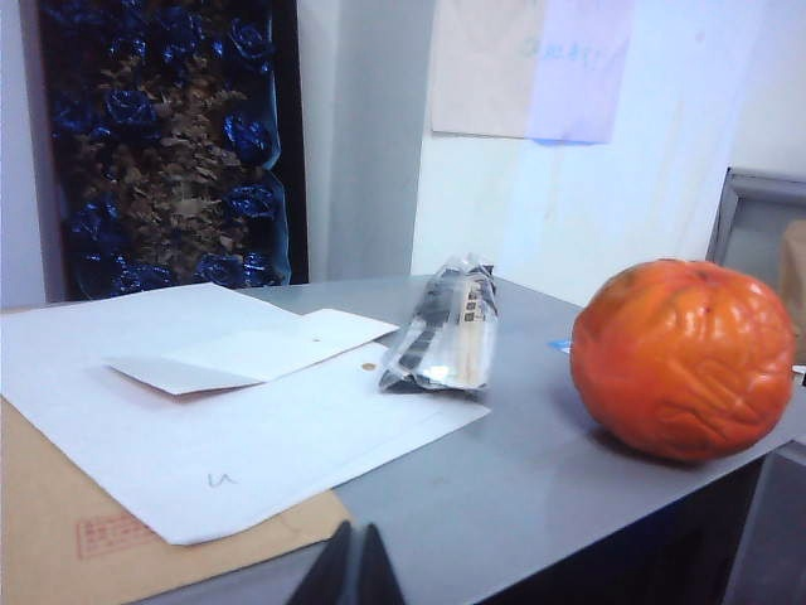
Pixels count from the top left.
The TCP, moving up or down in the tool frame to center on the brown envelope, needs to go 0.04 m down.
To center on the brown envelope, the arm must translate left.
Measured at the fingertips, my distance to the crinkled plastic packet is 0.21 m.
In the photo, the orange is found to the right of the gripper.
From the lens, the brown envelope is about 0.14 m away.
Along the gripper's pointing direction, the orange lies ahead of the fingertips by 0.09 m.
